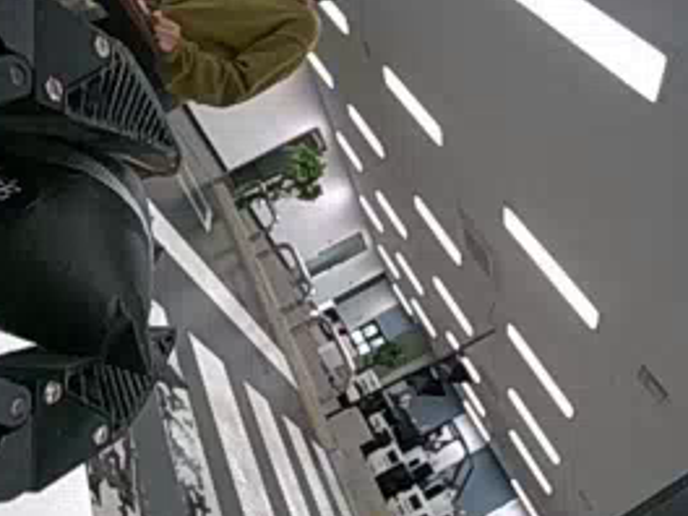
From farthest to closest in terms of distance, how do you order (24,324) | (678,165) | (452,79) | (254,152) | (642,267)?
(254,152), (452,79), (642,267), (678,165), (24,324)

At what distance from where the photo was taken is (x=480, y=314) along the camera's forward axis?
7596 millimetres

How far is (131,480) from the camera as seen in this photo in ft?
7.182

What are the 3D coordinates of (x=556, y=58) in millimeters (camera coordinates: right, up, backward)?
(1251, 1176, -3251)

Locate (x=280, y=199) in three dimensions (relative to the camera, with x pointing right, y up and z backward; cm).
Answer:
(-88.4, 82.2, -789.3)

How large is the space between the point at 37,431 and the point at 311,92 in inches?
315.65

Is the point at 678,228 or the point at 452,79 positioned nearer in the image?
the point at 678,228

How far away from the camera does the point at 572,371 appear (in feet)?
18.790

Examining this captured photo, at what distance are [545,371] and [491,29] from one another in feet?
13.531

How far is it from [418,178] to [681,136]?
4.920 metres

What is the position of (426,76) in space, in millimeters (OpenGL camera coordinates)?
(797, 1759, -5404)

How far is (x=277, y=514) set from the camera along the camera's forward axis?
3.701 meters

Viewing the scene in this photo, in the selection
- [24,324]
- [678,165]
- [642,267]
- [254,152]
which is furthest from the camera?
[254,152]

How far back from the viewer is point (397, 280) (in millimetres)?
8819

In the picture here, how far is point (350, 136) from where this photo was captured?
26.196 feet

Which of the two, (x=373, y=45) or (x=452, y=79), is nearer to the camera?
(x=452, y=79)

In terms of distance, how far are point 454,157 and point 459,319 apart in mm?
2978

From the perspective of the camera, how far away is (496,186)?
512.3cm

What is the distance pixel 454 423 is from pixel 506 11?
6199 millimetres

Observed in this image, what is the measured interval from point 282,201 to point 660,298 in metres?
5.367

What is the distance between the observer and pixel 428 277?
8.172 metres

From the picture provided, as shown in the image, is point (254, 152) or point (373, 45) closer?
point (373, 45)

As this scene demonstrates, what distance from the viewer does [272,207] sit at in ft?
25.085
